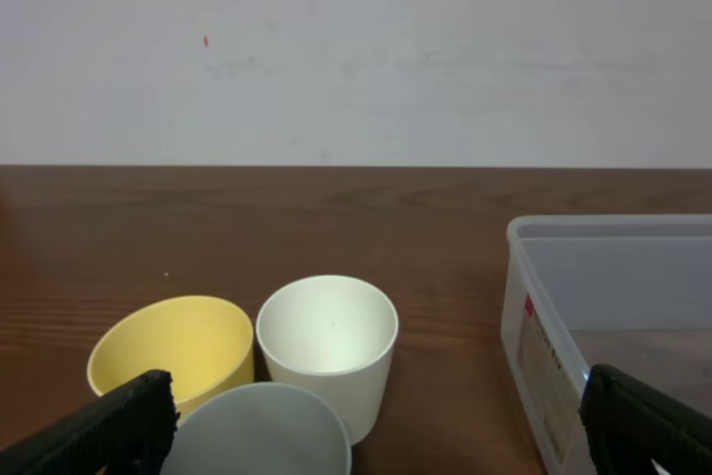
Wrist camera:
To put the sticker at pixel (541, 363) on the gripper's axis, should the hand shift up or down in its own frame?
Down.
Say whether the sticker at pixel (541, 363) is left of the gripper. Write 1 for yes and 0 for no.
0
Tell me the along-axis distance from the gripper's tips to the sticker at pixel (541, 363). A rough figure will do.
Approximately 11 cm.
